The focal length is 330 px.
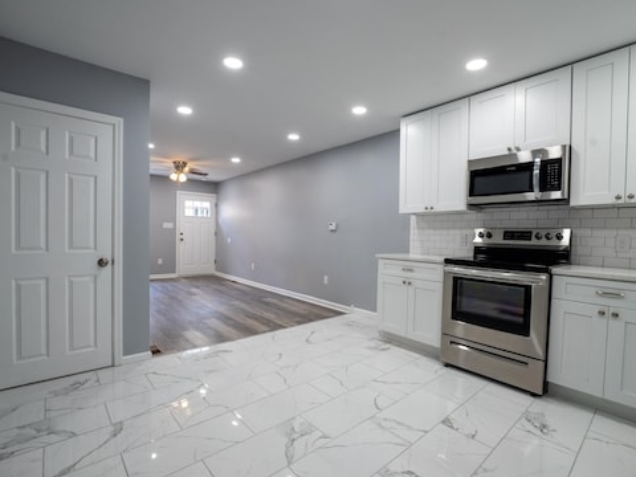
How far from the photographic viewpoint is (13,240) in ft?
7.92

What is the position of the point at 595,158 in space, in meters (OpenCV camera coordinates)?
(2.08, -0.60, 2.47)

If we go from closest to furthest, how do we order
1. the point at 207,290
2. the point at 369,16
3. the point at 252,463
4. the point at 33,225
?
1. the point at 252,463
2. the point at 369,16
3. the point at 33,225
4. the point at 207,290

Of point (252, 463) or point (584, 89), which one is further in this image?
point (584, 89)

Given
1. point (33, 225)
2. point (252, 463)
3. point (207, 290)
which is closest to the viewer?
point (252, 463)

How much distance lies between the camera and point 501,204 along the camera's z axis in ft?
9.80

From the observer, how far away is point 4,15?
2.13m

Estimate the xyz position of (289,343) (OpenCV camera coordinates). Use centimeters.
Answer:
(-30, 113, 348)

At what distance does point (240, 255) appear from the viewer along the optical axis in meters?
7.57

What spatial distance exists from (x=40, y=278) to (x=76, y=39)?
1804 millimetres

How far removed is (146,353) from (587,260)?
12.8 ft

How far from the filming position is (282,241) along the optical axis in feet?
20.4

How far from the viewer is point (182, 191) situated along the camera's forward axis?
8100 mm

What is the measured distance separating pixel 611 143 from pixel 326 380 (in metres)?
2.79

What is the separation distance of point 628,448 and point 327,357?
210 centimetres

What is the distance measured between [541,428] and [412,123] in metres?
2.97

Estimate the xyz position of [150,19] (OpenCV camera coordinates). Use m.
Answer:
(-1.09, -1.43, 2.15)

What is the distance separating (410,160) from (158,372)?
324cm

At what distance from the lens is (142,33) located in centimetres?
230

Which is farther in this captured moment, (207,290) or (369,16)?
(207,290)

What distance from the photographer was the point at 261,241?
6831 mm

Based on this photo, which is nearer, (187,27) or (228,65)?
(187,27)

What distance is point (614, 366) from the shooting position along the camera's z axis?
215cm
